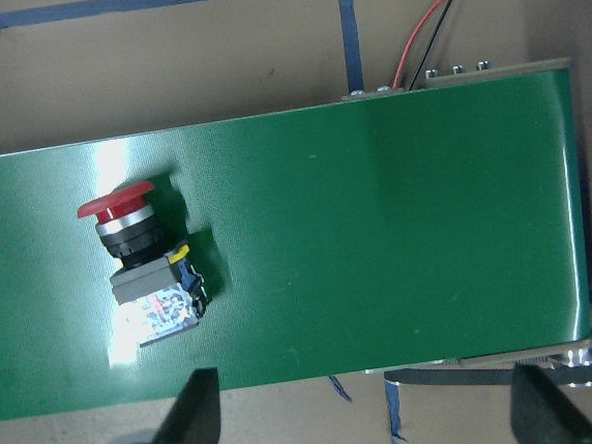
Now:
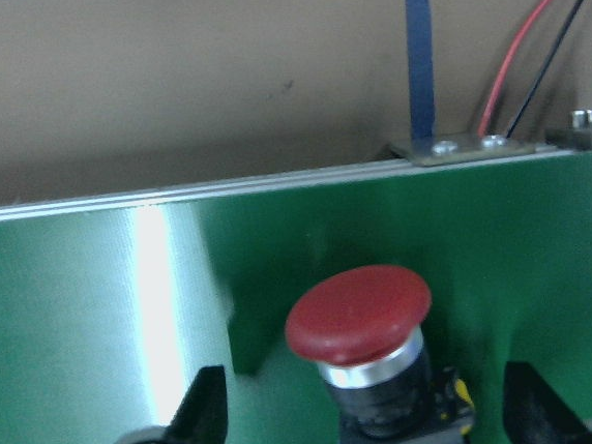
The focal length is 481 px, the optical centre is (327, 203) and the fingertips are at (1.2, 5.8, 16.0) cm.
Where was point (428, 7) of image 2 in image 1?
[355, 22]
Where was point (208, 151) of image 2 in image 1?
[223, 116]
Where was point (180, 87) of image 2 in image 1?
[203, 76]
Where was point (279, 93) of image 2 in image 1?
[266, 78]
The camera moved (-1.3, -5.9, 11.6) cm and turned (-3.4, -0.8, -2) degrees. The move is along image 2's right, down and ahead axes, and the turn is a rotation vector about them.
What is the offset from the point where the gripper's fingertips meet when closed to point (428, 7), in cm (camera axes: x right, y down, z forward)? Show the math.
In image 1: (355, 22)
Lens distortion: small
Without the rotation = (355, 22) rotated by (3.4, 0.8, 2) degrees = (369, -10)
Shift in x = 369 - 428 = -59 px
Pixels from centre = 369 - 327 = 42 px
Depth = (focal length · move right - pixels from centre · move ahead) / shift = (481 · (-1.3) - 42 · 11.6) / (-59) = (-625.3 - 487.2) / (-59) = -1112.5 / (-59) = 18.9 cm
Right of the camera = (x - centre x) · depth / focal length = (428 - 327) · 18.9 / 481 = 4.0 cm
Down from the camera = (y - centre y) · depth / focal length = (7 - 203) · 18.9 / 481 = -7.7 cm
Offset = (right, down, depth) - fingertips = (4.0, -7.7, 18.9) - (1.2, 5.8, 16.0) = (2.8, -13.5, 2.9) cm
If I closed now, would that point be between the fingertips? no
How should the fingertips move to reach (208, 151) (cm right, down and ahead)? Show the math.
In image 1: (223, 116)
Lens distortion: small
Without the rotation = (223, 116) rotated by (3.4, 0.8, 2) degrees = (232, 83)
Shift in y = 83 - 151 = -68 px
Pixels from centre = 83 - 203 = -120 px
Depth = (focal length · move down - pixels from centre · move ahead) / shift = (481 · (-5.9) - (-120) · 11.6) / (-68) = (-2837.9 - (-1392)) / (-68) = -1445.9 / (-68) = 21.3 cm
Right of the camera = (x - centre x) · depth / focal length = (208 - 327) · 21.3 / 481 = -5.3 cm
Down from the camera = (y - centre y) · depth / focal length = (151 - 203) · 21.3 / 481 = -2.3 cm
Offset = (right, down, depth) - fingertips = (-5.3, -2.3, 21.3) - (1.2, 5.8, 16.0) = (-6.5, -8.1, 5.3) cm
If I closed now, would that point be between the fingertips? no
